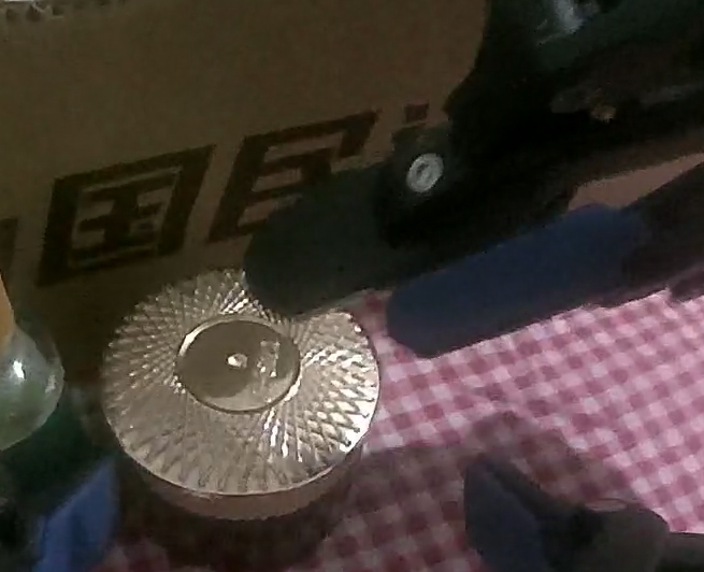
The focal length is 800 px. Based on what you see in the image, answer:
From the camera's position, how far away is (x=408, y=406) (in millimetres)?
208

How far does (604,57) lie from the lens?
0.074m

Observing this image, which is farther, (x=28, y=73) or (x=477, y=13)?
(x=477, y=13)

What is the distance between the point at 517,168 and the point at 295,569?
115 mm

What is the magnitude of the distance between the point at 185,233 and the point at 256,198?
18 mm

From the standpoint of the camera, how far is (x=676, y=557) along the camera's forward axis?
8.9cm

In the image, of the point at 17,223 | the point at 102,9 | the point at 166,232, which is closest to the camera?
the point at 102,9

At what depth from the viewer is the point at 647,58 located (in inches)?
2.87

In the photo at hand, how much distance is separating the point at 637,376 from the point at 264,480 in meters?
0.126

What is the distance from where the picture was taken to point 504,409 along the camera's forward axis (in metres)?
0.210

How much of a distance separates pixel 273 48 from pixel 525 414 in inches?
4.60

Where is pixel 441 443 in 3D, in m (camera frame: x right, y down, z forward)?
(0.023, 0.040, 0.201)

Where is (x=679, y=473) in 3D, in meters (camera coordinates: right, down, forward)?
(0.089, 0.050, 0.202)

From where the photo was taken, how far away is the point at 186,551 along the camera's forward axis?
0.572 feet

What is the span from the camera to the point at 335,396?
15.3 centimetres

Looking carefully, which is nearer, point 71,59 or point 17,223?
point 71,59

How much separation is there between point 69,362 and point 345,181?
102 millimetres

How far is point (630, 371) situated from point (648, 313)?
0.025 m

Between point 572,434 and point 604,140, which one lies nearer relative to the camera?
point 604,140

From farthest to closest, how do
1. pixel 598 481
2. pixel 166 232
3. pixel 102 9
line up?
pixel 598 481, pixel 166 232, pixel 102 9

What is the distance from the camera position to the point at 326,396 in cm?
15.3

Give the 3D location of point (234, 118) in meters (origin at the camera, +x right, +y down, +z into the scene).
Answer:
(-0.023, -0.034, 0.160)

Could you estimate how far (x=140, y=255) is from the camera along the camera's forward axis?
17.7 centimetres
